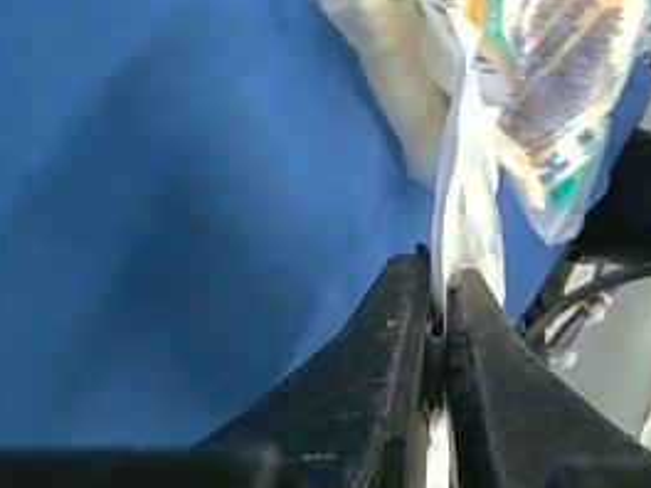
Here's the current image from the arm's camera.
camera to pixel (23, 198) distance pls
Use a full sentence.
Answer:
The estimated depth of pixel (23, 198) from the camera is 16.1 cm.
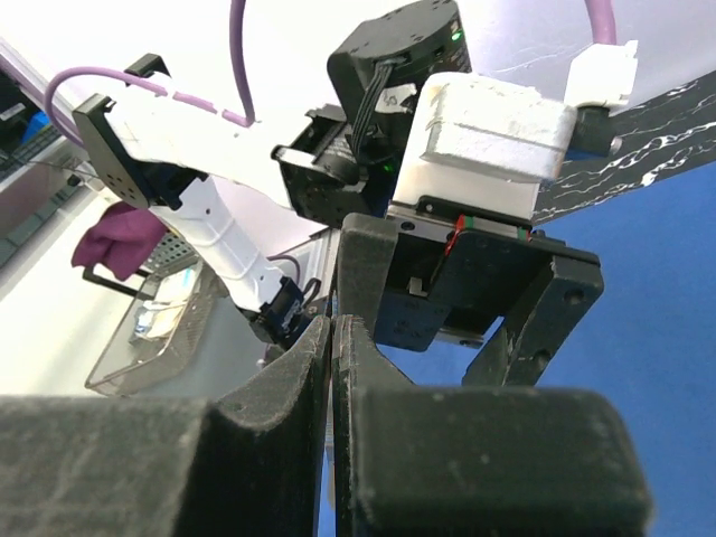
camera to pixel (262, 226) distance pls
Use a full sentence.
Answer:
The estimated depth of pixel (262, 226) from the camera is 95.2 cm.
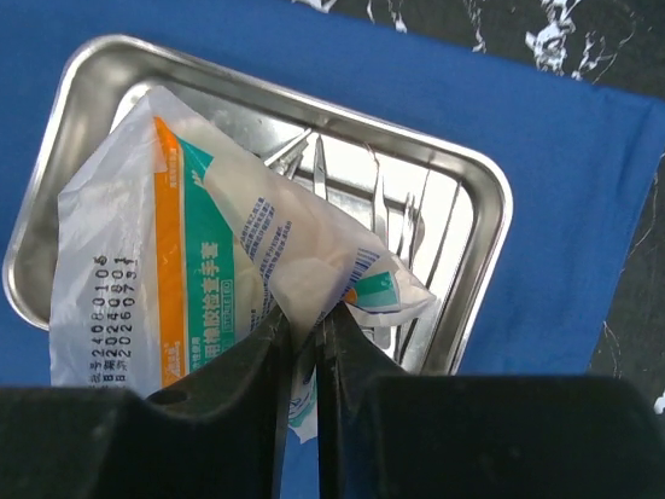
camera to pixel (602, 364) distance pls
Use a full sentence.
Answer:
The estimated depth of pixel (602, 364) from the camera is 28.0 cm.
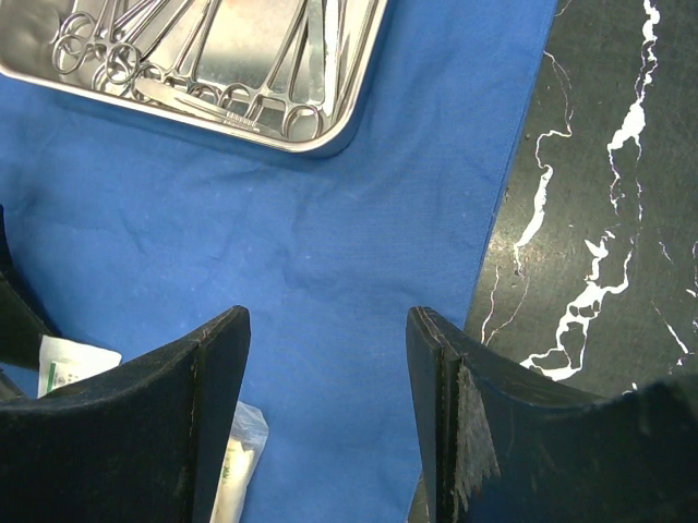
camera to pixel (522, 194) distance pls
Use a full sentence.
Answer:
The estimated depth of pixel (522, 194) from the camera is 24.2 cm.
